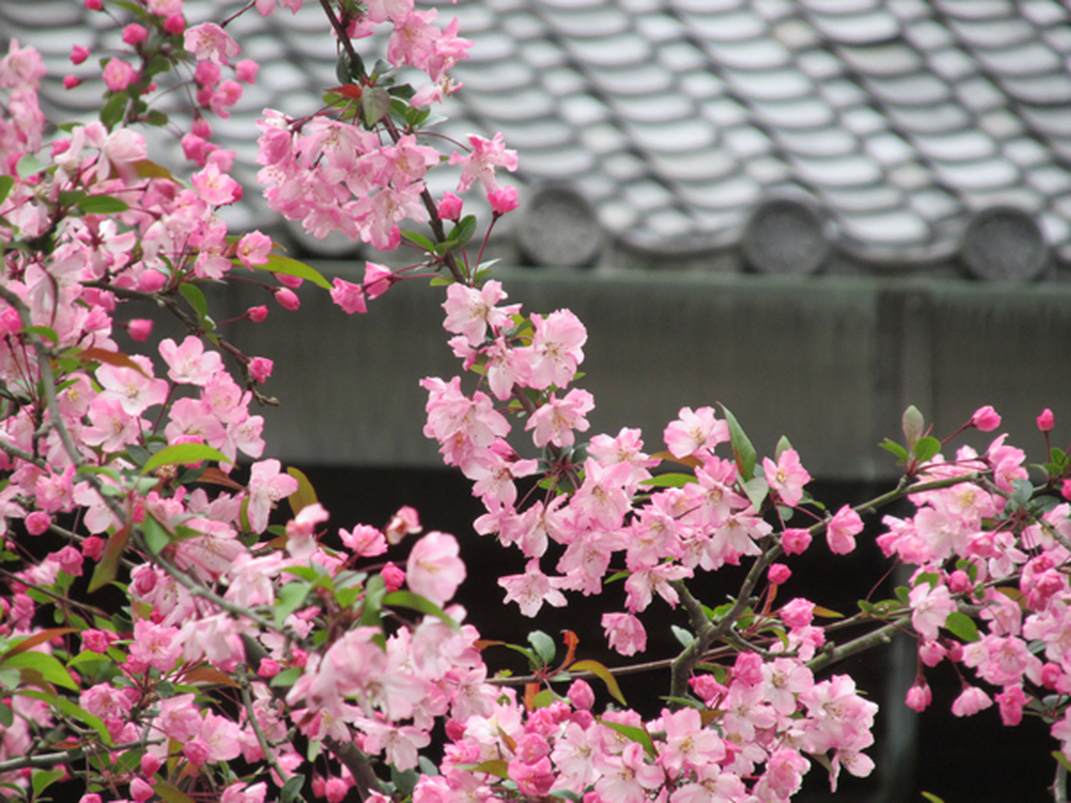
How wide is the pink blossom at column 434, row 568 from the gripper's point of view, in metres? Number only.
0.035

